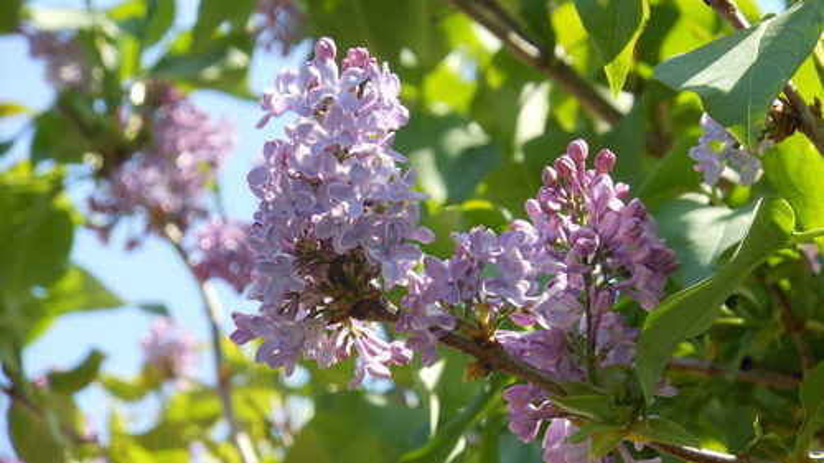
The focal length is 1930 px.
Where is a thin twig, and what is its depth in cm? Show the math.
Position in the image: (531, 374)
Edge pixels: (366, 302), (749, 460)
Span in pixels = √((749 − 366)² + (460 − 302)²) = 414 px
True span ≈ 15.0 cm
Distance = focal length × true span ÷ span in pixels = 1930 × 15.0 ÷ 414 = 69.9 cm
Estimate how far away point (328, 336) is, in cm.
72.2
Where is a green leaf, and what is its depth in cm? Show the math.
Position in the image: (711, 292)
Edge pixels: (638, 378), (790, 206)
Span in pixels = √((790 − 638)² + (378 − 206)²) = 230 px
True span ≈ 8.3 cm
Distance = focal length × true span ÷ span in pixels = 1930 × 8.3 ÷ 230 = 69.6 cm
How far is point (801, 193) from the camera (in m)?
0.804
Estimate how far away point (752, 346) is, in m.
0.895
